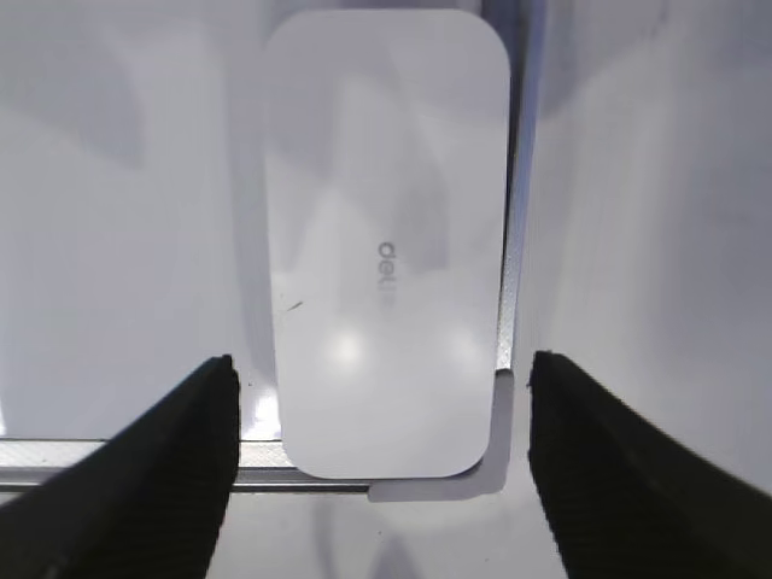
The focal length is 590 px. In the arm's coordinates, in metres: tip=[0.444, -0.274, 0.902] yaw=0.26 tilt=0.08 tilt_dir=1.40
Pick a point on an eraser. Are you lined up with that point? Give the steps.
Eraser: pixel (384, 240)
Spot straight below the gripper: (375, 312)
Gap right in the picture ≈ 0.002 m
Gap up in the picture ≈ 0.020 m
Picture right, in the arm's axes = (cos(yaw), sin(yaw)) = (cos(0.26), sin(0.26)) = (0.966, 0.257)
Picture up, in the arm's axes = (-sin(yaw), cos(yaw)) = (-0.257, 0.966)
Move = gap right × picture right + gap up × picture up = 0.002 × (0.966, 0.257) + 0.020 × (-0.257, 0.966) = (-0.003, 0.020) m
Goal = tip + move = (0.444, -0.274) + (-0.003, 0.020) = (0.441, -0.254) m
Distance to move = √((-0.003)² + 0.020²) = 0.02022 m
Lined up (within 0.02 m)? 0.02022 ≥ 0.02, so no
